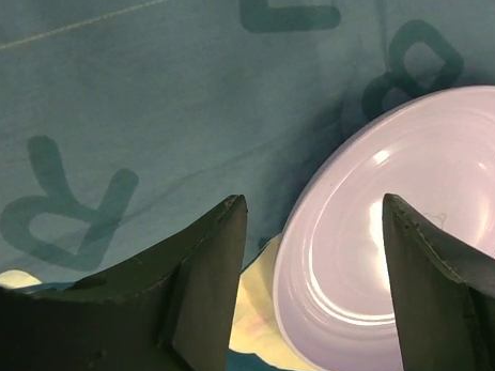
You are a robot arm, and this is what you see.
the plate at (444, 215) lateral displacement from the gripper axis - 8.1 cm to the right
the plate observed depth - 25.8 cm
